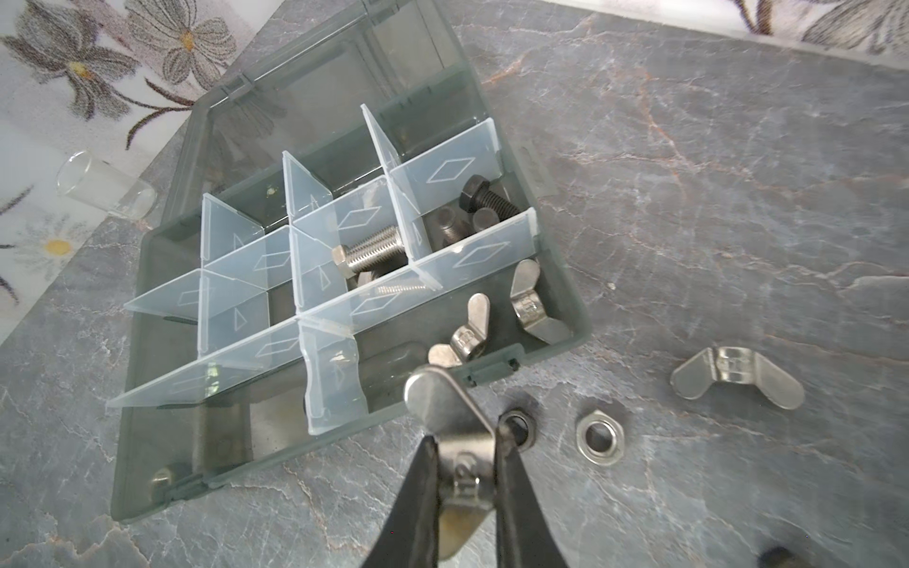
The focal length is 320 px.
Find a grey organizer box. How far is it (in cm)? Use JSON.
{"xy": [345, 137], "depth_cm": 24.3}
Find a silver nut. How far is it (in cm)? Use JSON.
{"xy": [598, 436], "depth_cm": 17.5}
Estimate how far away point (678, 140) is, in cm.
21.8
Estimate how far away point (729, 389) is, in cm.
16.8
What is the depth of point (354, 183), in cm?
28.0
